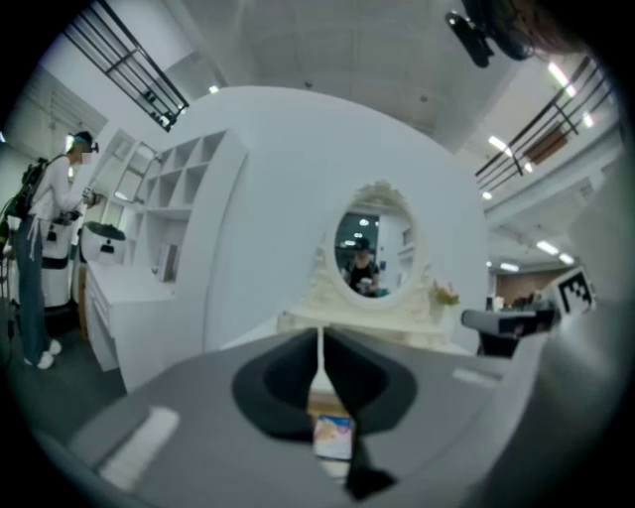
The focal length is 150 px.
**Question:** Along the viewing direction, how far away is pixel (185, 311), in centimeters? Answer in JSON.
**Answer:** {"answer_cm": 65.7}

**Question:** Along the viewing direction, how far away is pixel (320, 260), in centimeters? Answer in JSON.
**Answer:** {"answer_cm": 74.7}

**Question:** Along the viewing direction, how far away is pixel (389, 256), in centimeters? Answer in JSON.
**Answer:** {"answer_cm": 74.2}

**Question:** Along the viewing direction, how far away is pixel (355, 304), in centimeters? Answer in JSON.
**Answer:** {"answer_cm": 69.1}

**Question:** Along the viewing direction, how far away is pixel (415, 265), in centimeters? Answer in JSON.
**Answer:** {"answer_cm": 70.7}

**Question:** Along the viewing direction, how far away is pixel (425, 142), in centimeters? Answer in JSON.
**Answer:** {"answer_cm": 85.2}

